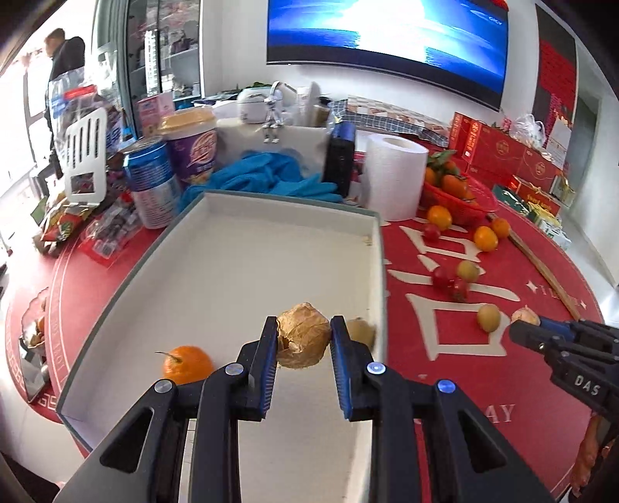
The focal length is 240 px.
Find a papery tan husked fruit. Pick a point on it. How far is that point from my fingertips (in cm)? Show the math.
Where the fingertips would meet: pixel (303, 326), depth ≈ 13.1 cm
Papery tan husked fruit: pixel (304, 335), depth ≈ 10.0 cm
Forward = object depth − fingertip depth = 10.0 − 13.1 = -3.1 cm
Right of the fingertips ≈ 0.0 cm
Down from the fingertips ≈ -0.4 cm
Straight-line distance = √(forward² + right² + down²) = √((-3.1)² + 0.0² + (-0.4)²) = 3.1 cm
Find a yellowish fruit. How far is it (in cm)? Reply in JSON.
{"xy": [361, 331], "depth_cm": 15.3}
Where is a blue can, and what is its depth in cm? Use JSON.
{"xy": [151, 182], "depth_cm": 22.0}
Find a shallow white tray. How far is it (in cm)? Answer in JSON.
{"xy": [271, 248], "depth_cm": 24.3}
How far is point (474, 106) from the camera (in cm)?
121.2
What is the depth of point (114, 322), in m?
0.146
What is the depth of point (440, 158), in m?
0.291
